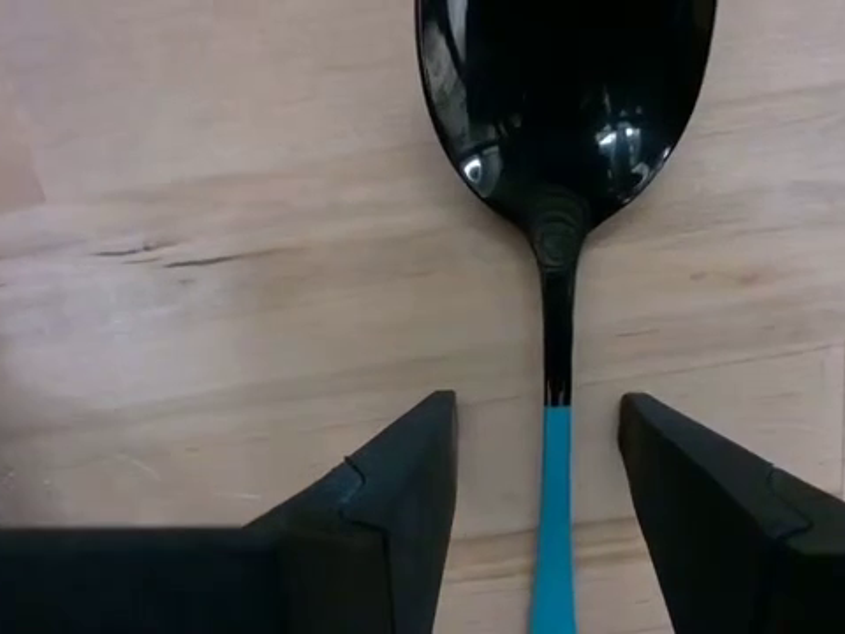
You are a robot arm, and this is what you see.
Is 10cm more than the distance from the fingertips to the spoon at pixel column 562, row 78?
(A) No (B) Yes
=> B
